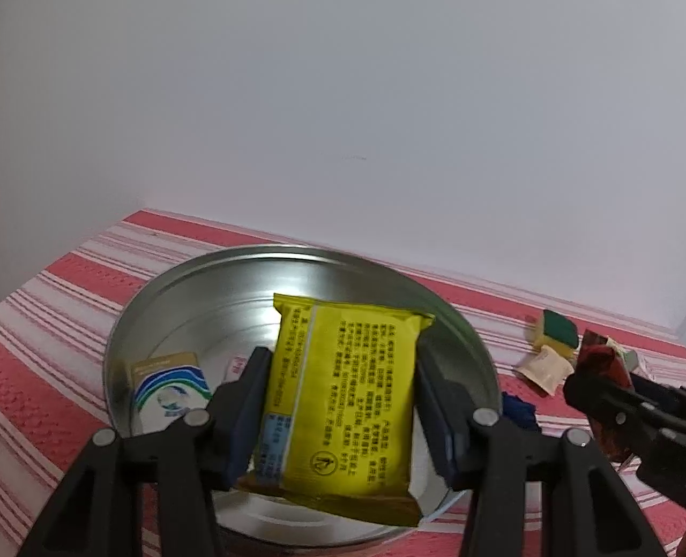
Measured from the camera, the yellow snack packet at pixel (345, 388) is 0.099 meters away.
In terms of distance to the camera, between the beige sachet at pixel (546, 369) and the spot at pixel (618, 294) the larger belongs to the spot at pixel (618, 294).
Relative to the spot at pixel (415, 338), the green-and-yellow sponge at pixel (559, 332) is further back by 0.232 meters.
